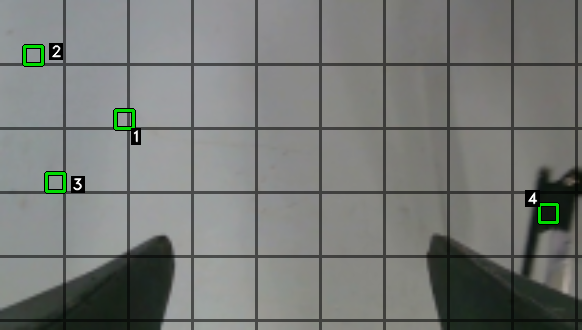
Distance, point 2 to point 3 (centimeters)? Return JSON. {"result_cm": 9.8}
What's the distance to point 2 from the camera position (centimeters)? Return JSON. {"result_cm": 33.5}
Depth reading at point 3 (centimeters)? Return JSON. {"result_cm": 31.7}
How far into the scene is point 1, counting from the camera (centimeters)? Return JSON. {"result_cm": 35.0}
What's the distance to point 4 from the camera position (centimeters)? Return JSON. {"result_cm": 33.7}
